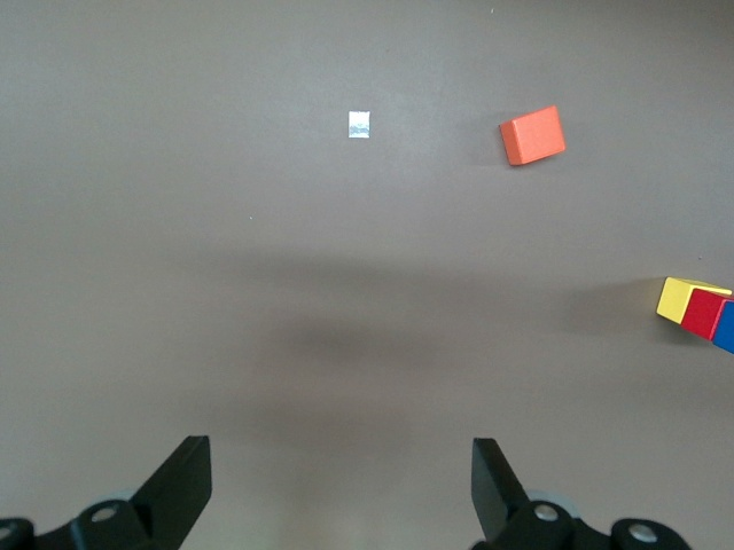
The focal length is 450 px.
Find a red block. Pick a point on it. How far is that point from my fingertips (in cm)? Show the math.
Where the fingertips would meet: at (342, 447), depth ~ 16.4 cm
Red block: at (702, 315), depth ~ 48.9 cm
Ahead = object depth - fingertip depth = 48.9 - 16.4 = 32.5 cm
Right of the fingertips ~ 37.9 cm
Down from the fingertips ~ -2.3 cm
Total distance = sqrt(ahead**2 + right**2 + down**2) = sqrt(32.5**2 + 37.9**2 + (-2.3)**2) = 50.0 cm
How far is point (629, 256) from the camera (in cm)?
54.7
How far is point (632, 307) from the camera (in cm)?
56.3
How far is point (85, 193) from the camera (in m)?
0.54
